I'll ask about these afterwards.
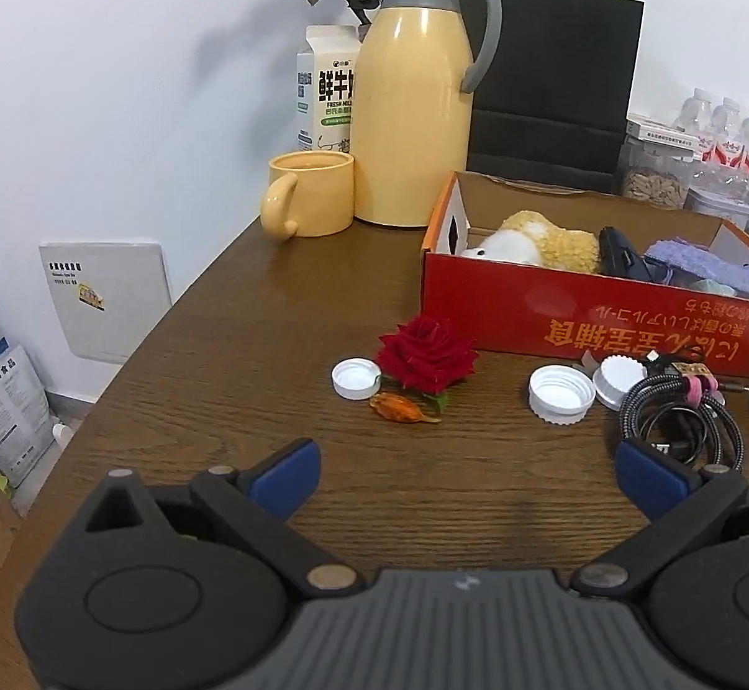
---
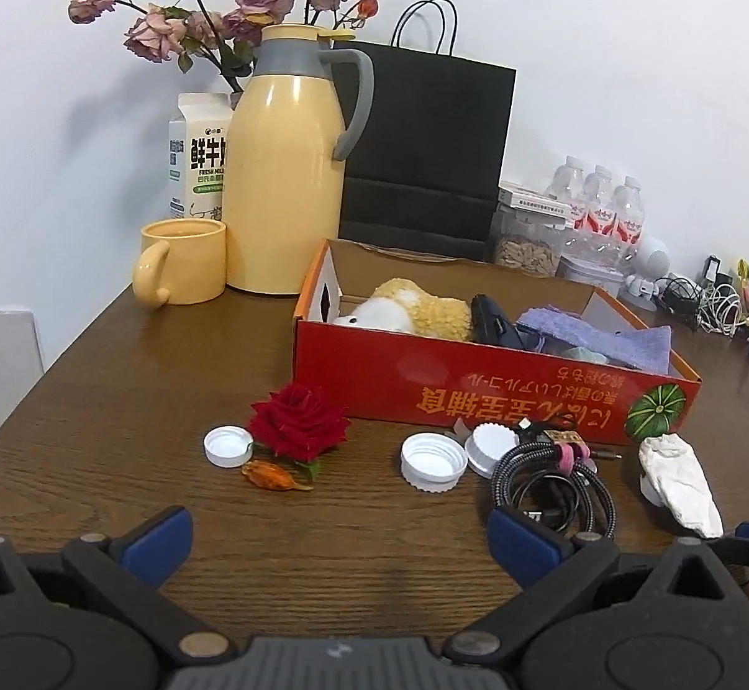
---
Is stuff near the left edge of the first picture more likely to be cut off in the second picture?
Yes
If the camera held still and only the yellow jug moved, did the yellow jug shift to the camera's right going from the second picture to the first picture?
Yes
